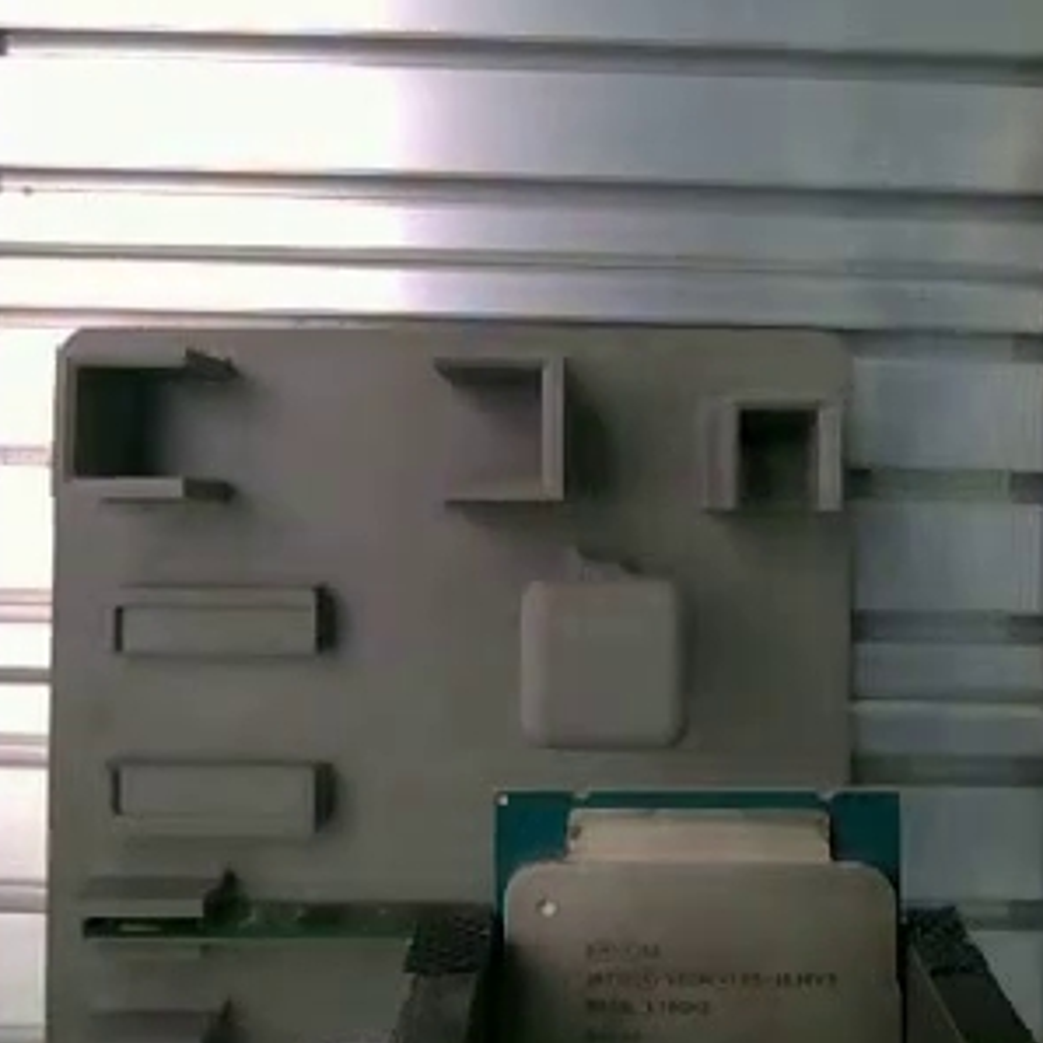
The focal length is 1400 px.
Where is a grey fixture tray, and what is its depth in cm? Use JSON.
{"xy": [379, 558], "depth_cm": 38.1}
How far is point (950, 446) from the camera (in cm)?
39.2
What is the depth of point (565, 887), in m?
0.150
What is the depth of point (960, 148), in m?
0.396
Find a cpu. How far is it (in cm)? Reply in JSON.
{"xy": [673, 992], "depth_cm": 14.9}
